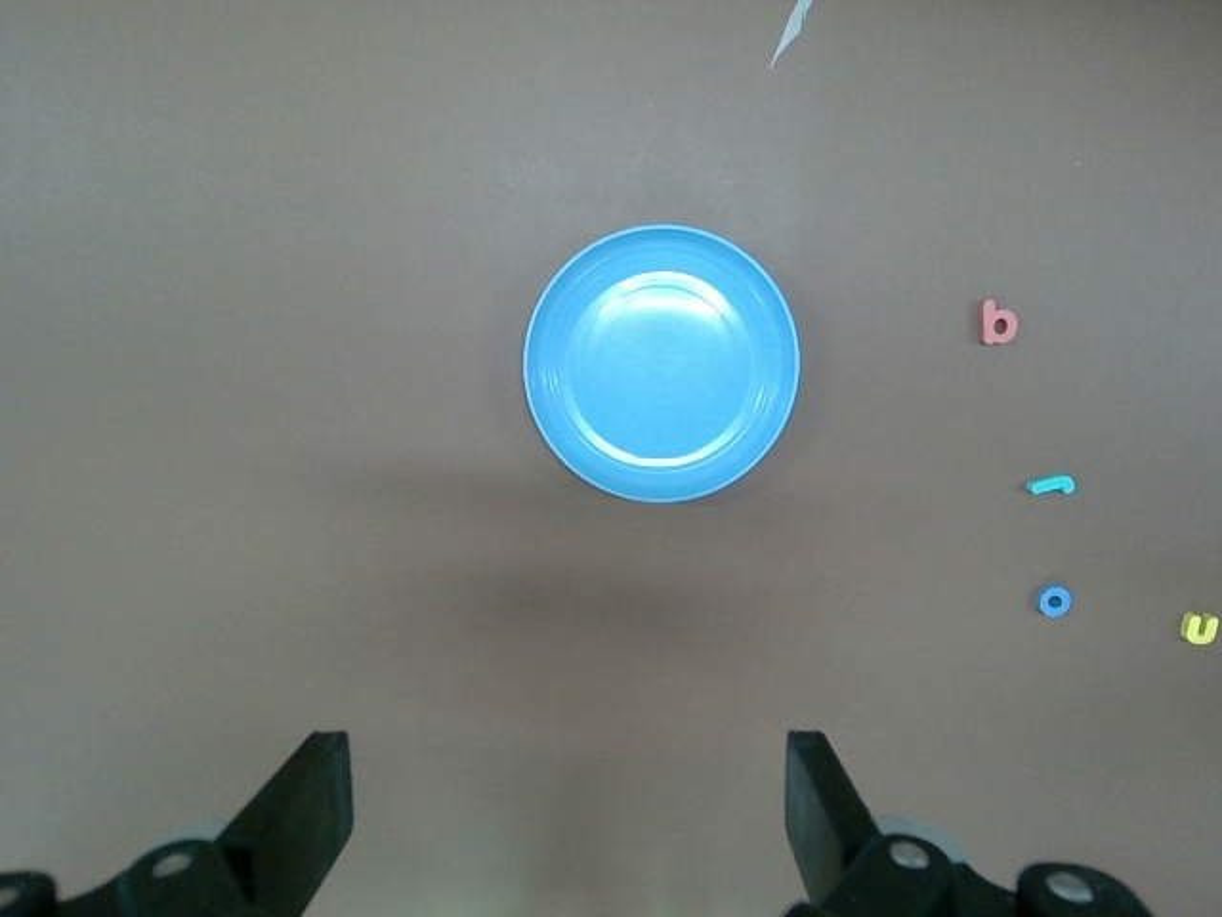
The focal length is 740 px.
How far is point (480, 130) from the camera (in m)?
0.521
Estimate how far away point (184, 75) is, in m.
0.512
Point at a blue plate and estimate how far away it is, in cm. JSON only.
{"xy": [659, 363], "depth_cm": 54.6}
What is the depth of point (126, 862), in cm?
61.1
